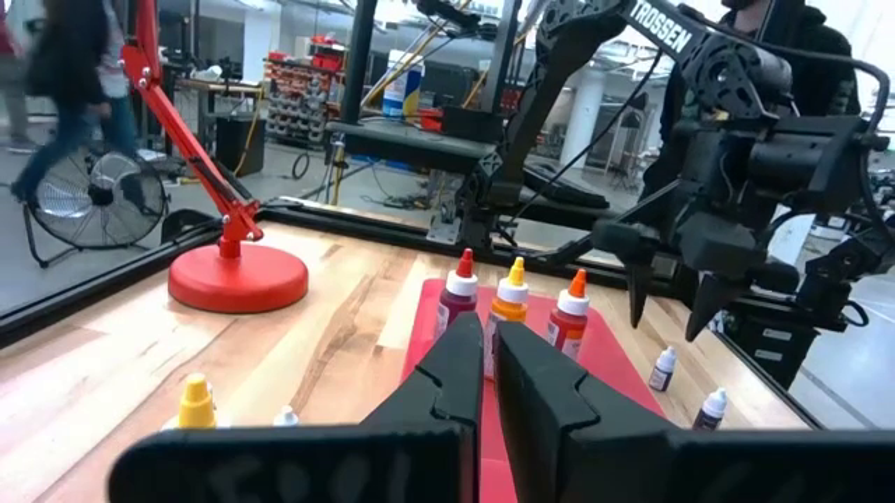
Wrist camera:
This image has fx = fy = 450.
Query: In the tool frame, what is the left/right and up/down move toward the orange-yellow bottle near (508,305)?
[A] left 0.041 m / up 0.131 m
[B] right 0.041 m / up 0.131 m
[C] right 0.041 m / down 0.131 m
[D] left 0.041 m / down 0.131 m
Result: C
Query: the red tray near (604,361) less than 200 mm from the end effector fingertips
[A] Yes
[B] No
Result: B
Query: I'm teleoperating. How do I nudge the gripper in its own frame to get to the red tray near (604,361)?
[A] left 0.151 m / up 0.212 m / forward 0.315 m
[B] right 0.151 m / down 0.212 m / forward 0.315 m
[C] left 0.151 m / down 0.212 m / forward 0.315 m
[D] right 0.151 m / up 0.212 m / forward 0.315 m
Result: B
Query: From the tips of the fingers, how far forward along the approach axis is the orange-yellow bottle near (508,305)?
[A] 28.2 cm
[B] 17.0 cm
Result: A
